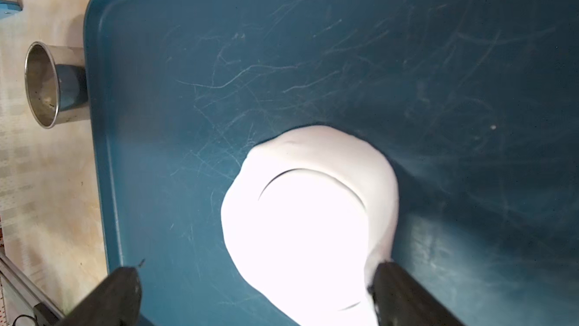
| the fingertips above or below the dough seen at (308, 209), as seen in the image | Below |
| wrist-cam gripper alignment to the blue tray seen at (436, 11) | Right 6.7 cm; up 7.4 cm |
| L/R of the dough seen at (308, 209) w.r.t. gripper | Right |
